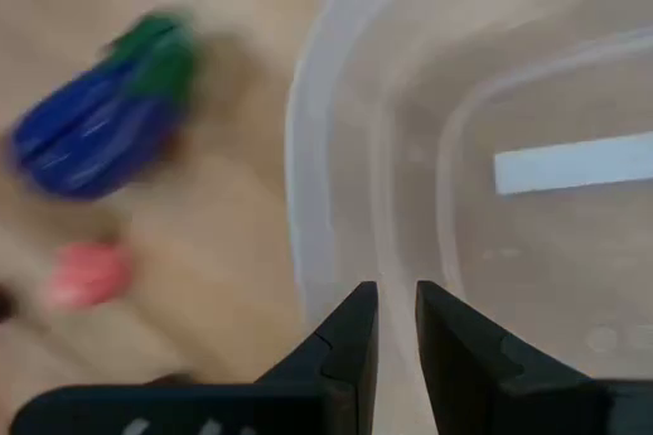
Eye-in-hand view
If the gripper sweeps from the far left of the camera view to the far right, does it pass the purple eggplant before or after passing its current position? Before
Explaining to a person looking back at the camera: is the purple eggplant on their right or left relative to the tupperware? Right
